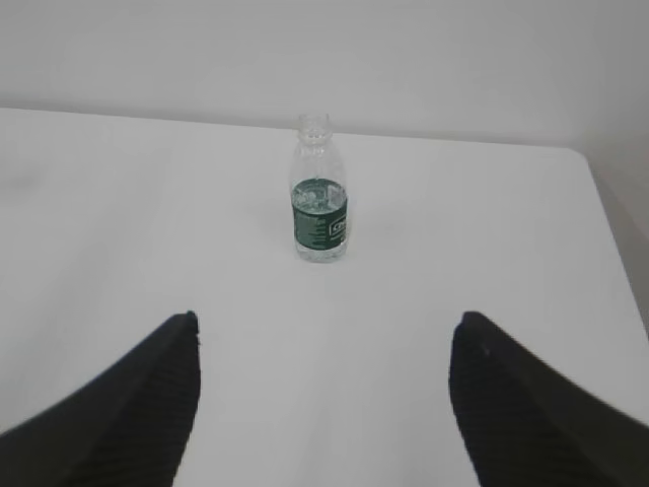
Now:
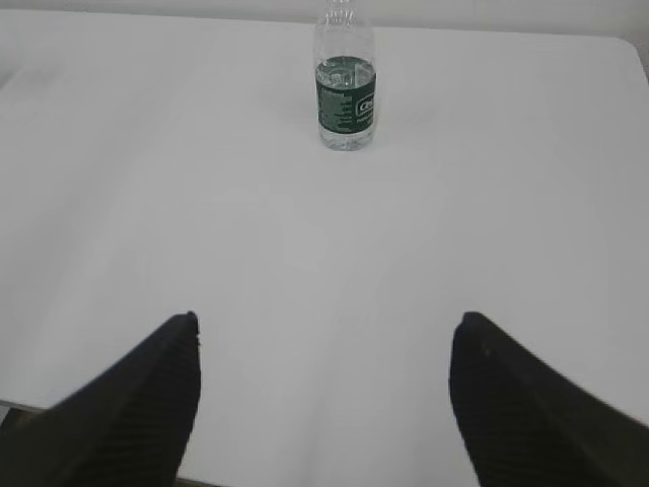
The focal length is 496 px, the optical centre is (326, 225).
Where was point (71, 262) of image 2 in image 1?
[49, 388]
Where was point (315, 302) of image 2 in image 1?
[290, 431]
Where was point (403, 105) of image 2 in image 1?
[374, 215]
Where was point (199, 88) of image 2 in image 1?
[180, 197]
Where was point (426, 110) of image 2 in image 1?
[396, 221]
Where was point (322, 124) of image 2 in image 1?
[298, 240]
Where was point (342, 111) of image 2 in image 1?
[316, 231]
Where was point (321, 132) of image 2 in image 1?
[297, 247]
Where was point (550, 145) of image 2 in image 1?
[510, 259]
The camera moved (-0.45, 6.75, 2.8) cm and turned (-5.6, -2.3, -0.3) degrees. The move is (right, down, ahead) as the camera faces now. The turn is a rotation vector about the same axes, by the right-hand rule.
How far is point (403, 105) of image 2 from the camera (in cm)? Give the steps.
Match in image 1: (374, 215)
Lens distortion: small
Corrected for the turn = (374, 215) rotated by (5.6, 2.3, 0.3) degrees = (395, 166)
Shift in y = 166 - 105 = 61 px
Pixels from centre = 166 - 225 = -59 px
Depth = (focal length * move down - pixels from centre * move ahead) / shift = (496 * 6.75 - (-59) * 2.8) / 61 = (3348 - (-165.2)) / 61 = 3513.2 / 61 = 57.6 cm
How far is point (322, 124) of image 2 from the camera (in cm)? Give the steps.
Match in image 1: (298, 240)
Lens distortion: small
Corrected for the turn = (298, 240) rotated by (5.6, 2.3, 0.3) degrees = (318, 191)
Shift in y = 191 - 124 = 67 px
Pixels from centre = 191 - 225 = -34 px
Depth = (focal length * move down - pixels from centre * move ahead) / shift = (496 * 6.75 - (-34) * 2.8) / 67 = (3348 - (-95.2)) / 67 = 3443.2 / 67 = 51.4 cm
